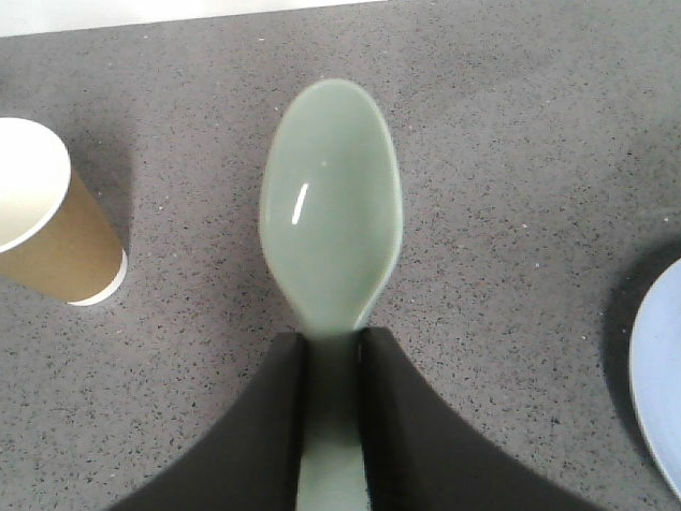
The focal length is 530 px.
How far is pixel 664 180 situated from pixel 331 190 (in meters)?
0.40

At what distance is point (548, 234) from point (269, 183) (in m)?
0.33

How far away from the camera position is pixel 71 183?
0.30 m

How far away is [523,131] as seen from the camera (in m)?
0.45

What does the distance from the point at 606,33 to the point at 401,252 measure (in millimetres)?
300

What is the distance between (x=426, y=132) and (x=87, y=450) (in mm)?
350

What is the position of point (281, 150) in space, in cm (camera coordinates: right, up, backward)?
(-1.5, 2.6, -13.2)

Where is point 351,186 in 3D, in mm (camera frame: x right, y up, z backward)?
(3, 17, -129)

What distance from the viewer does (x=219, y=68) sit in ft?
1.60

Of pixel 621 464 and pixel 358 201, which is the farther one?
pixel 621 464

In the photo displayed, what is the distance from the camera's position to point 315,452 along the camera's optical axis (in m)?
0.11

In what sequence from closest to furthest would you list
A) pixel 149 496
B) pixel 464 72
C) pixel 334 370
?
pixel 149 496 → pixel 334 370 → pixel 464 72

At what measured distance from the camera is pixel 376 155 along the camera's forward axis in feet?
0.43

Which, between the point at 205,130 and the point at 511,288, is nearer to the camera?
the point at 511,288

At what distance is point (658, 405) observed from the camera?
1.144 ft

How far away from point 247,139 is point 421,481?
41.8cm

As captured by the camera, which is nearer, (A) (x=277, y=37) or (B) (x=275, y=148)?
(B) (x=275, y=148)

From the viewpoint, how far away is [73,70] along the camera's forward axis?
48.9 cm

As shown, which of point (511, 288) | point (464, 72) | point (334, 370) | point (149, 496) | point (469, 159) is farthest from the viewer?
point (464, 72)

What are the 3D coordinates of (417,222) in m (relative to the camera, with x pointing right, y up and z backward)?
(0.061, 0.026, -0.420)

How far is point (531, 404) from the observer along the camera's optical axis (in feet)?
1.19

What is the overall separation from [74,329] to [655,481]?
402mm

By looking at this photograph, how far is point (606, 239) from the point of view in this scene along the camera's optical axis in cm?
41.0
